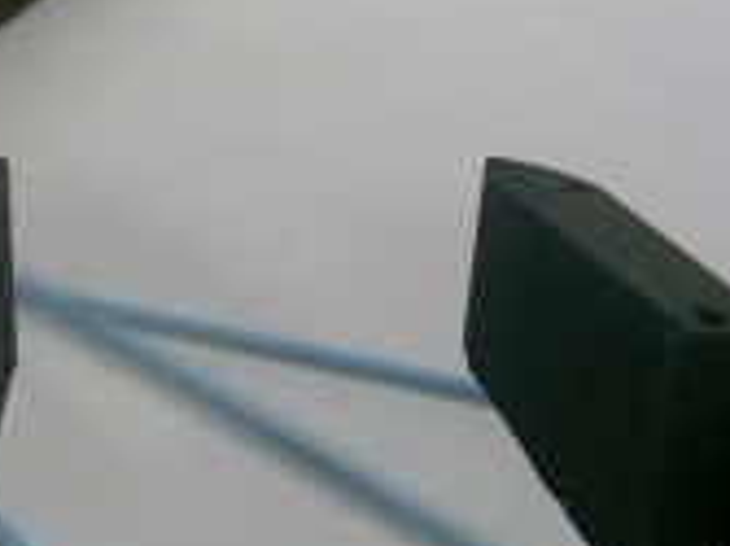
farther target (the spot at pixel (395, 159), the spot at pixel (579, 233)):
The spot at pixel (395, 159).
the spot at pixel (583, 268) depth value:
8.8 centimeters.
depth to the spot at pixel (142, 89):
34.7 centimeters.
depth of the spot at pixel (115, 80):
35.1 centimeters.
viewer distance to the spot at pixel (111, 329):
27.9 centimeters.
